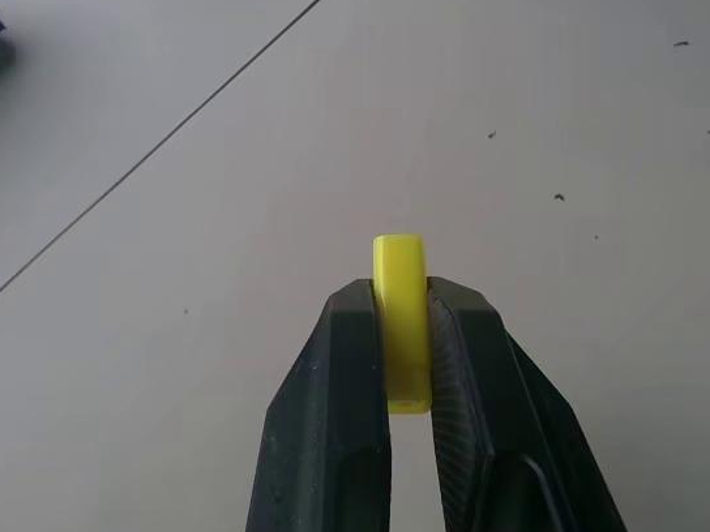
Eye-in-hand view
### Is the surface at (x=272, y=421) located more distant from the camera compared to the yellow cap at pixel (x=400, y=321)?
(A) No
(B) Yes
(A)

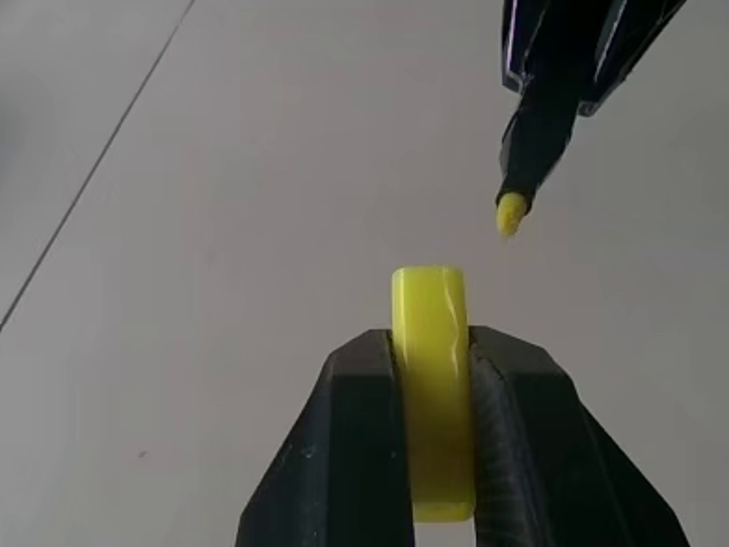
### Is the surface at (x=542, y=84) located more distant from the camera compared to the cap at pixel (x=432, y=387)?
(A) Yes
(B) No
(A)

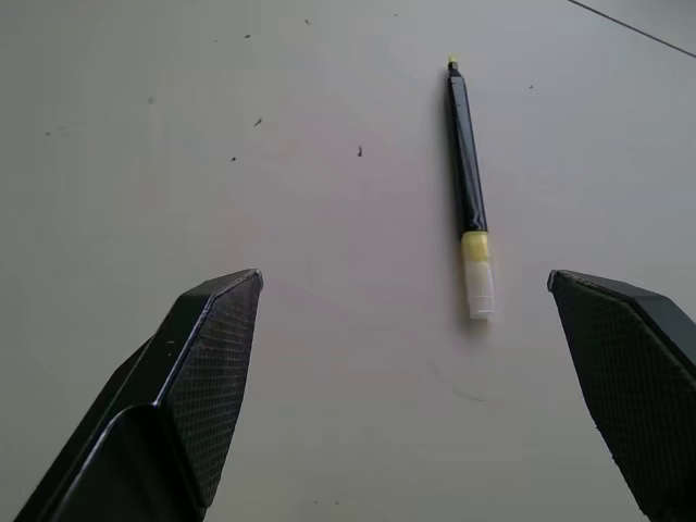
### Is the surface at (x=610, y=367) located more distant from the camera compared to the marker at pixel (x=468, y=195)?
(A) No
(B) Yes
(A)

